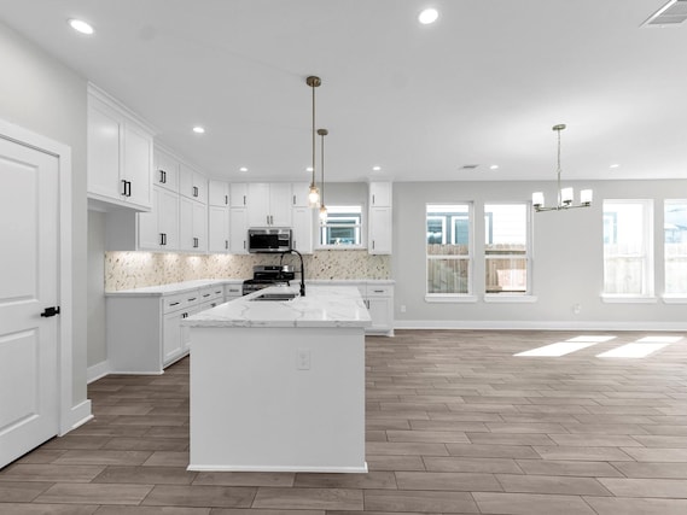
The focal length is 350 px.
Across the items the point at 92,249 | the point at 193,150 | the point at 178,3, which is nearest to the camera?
the point at 178,3

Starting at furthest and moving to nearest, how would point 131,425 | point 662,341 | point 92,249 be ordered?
point 662,341
point 92,249
point 131,425

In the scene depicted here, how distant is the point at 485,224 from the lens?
6.32 m

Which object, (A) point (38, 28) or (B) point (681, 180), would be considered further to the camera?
(B) point (681, 180)

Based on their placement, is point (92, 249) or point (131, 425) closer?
point (131, 425)

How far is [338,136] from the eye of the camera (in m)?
3.92

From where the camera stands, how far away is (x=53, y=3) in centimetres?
188

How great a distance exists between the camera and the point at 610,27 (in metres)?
2.13

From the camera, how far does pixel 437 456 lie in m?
2.22

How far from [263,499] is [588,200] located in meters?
4.62

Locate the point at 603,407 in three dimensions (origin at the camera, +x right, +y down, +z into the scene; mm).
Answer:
(2209, 1275, 3001)

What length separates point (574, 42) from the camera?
2269 millimetres

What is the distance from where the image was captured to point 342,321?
1.98m

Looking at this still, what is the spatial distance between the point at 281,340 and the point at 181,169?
3.75m

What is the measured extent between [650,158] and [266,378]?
5.93 meters

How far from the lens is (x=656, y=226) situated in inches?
243

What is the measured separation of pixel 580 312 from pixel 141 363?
678 cm

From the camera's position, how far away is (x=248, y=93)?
2897 millimetres

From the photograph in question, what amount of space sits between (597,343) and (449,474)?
443cm

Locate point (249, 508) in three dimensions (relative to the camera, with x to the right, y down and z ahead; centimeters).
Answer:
(-47, 126, 173)

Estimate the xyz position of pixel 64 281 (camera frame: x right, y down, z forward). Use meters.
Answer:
(-1.97, 0.17, 2.41)

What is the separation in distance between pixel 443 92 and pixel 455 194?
139 inches
